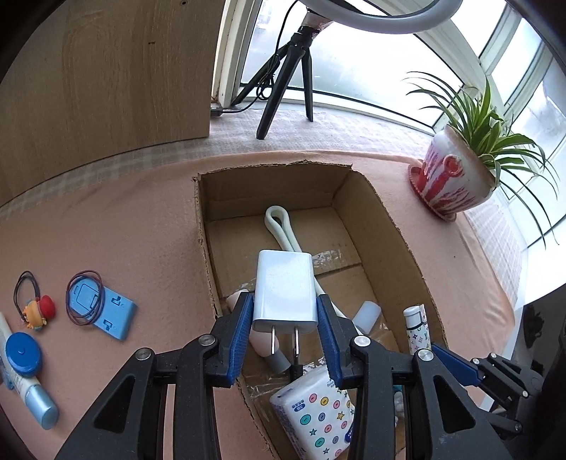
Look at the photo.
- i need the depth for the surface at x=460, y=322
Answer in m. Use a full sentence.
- The depth of the surface at x=460, y=322 is 0.240 m.
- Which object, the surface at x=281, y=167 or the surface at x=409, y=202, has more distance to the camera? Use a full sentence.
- Comparing how far the surface at x=281, y=167 and the surface at x=409, y=202 are from the camera, the farther is the surface at x=409, y=202.
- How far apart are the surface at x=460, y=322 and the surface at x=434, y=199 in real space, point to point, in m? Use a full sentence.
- A straight line from the surface at x=460, y=322 to the surface at x=434, y=199 would be 0.227 m long.
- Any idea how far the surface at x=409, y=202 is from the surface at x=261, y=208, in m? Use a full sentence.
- Taking depth into account, the surface at x=409, y=202 and the surface at x=261, y=208 are 0.272 m apart.
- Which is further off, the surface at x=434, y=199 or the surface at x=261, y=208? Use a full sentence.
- As for the surface at x=434, y=199 and the surface at x=261, y=208, the farther away is the surface at x=434, y=199.
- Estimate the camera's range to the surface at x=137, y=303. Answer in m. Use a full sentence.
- The camera sees the surface at x=137, y=303 at a depth of 0.154 m.
